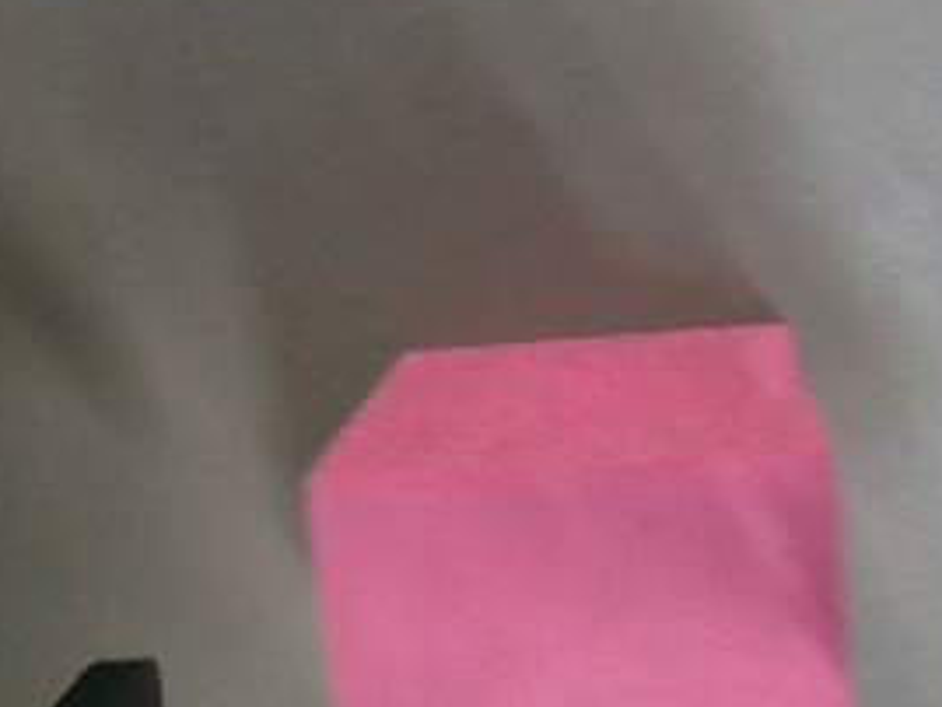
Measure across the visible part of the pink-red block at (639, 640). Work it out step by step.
True size: about 5.8 cm
Edges: (329, 668), (842, 623)
Size in the image = sqrt((842 - 329)^2 + (668 - 623)^2) = 515 px
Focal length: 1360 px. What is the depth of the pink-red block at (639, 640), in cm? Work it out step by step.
Depth = focal length * true size / size in the image = 1360 * 5.8 / 515 = 15.3 cm
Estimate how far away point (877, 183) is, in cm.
20.4
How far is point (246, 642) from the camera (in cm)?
21.7
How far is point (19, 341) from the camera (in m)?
0.210
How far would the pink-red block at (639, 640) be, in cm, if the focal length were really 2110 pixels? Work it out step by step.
Depth = focal length * true size / size in the image = 2110 * 5.8 / 515 = 23.8 cm
